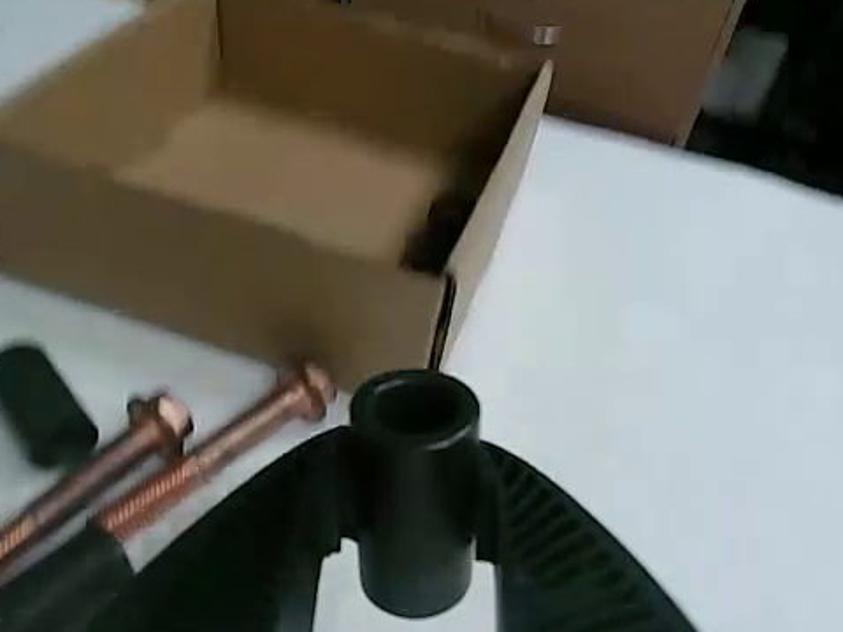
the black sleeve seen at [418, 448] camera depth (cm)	11.3
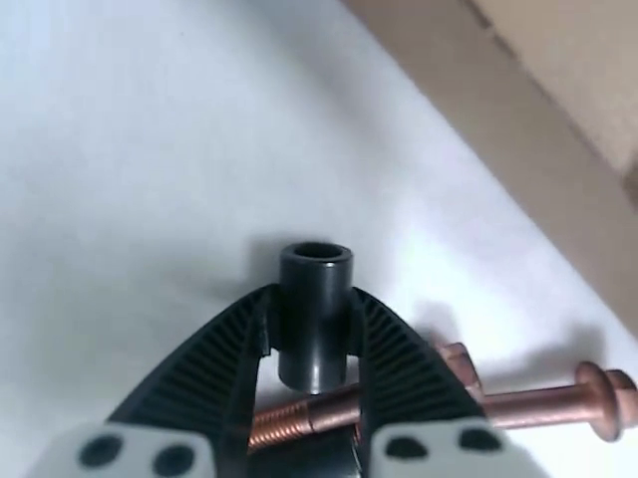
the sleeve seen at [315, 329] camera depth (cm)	12.2
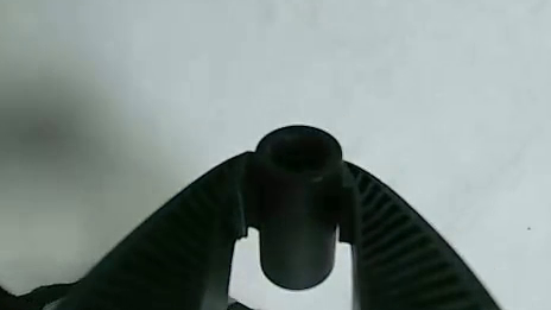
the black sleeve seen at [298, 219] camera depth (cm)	12.3
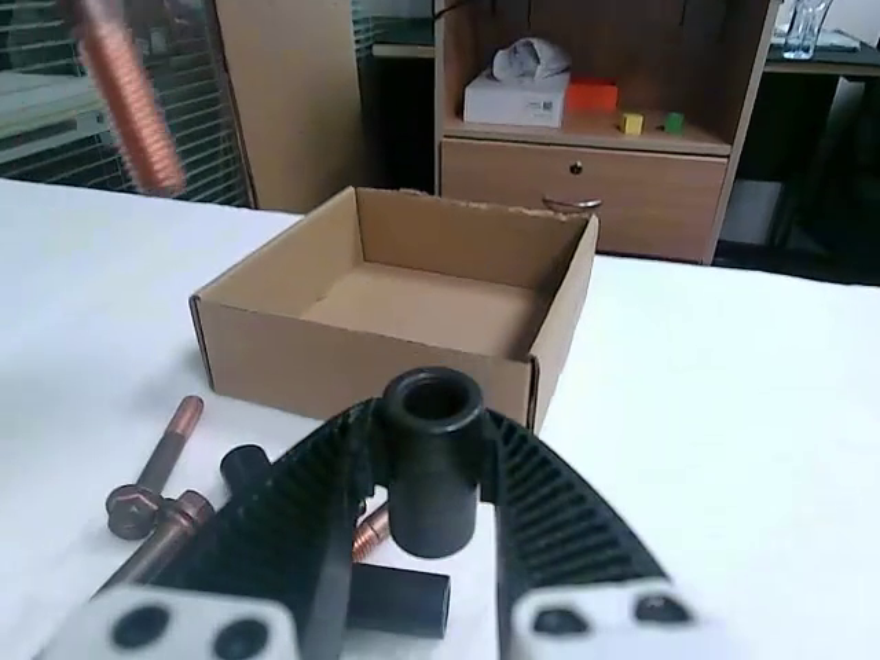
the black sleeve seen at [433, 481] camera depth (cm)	12.1
